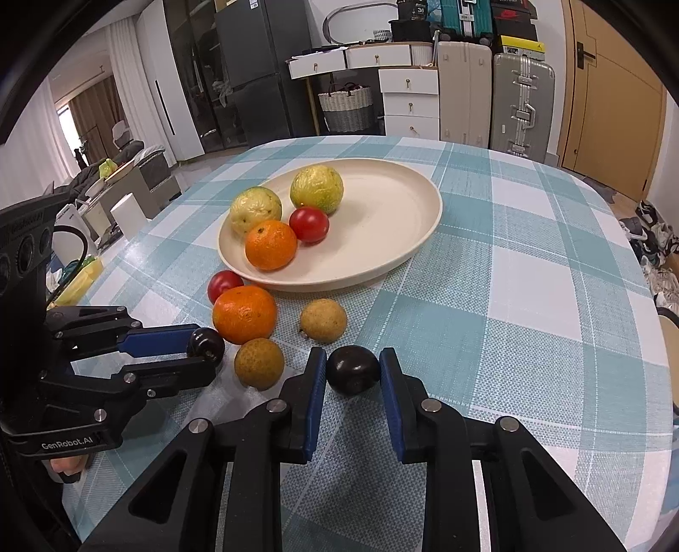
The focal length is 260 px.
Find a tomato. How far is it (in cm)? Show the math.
Position in the image: (310, 225)
Endpoints: (300, 207), (321, 241)
Size in the image = sqrt((321 - 300)**2 + (241 - 207)**2) = 40 px
True size ~ 3.3 cm
Distance from the camera = focal length * true size / size in the image = 260 * 3.3 / 40 = 21.4 cm
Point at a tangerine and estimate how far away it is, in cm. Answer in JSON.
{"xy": [270, 245], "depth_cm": 18.1}
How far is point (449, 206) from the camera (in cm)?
23.9
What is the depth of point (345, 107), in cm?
141.5
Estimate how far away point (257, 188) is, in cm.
21.0
